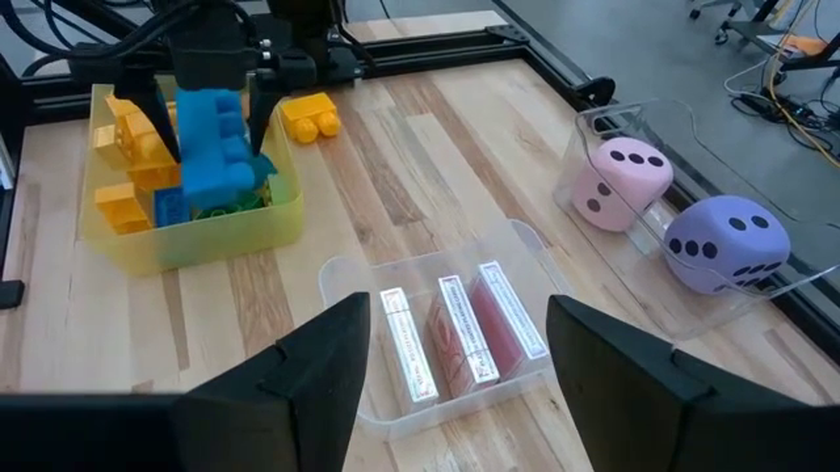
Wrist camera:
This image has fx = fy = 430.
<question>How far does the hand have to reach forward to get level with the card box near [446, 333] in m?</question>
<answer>About 0.205 m, forward only.</answer>
